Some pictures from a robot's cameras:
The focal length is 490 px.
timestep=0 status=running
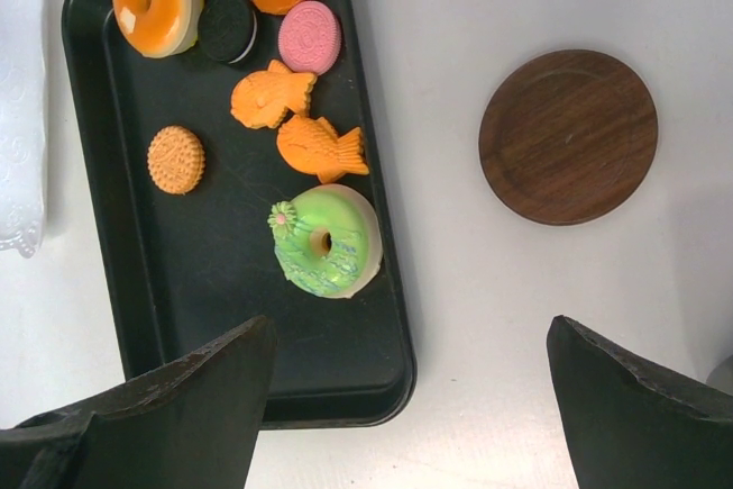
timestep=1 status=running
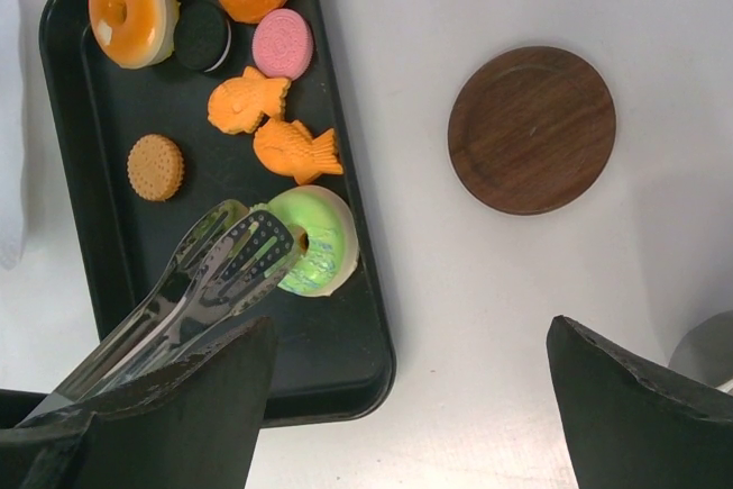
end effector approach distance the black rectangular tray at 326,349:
0.081 m.
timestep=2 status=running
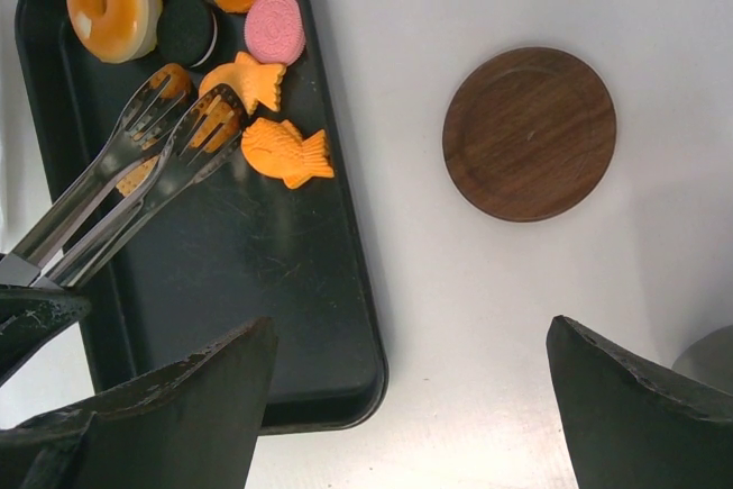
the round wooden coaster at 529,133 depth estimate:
0.249 m.
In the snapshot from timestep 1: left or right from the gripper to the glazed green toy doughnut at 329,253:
Left.
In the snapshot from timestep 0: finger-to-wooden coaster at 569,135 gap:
0.152 m.
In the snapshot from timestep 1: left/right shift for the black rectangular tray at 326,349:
Left: 0.059 m.
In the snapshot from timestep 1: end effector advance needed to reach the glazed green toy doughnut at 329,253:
0.104 m.
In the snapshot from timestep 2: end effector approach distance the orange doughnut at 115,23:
0.236 m.
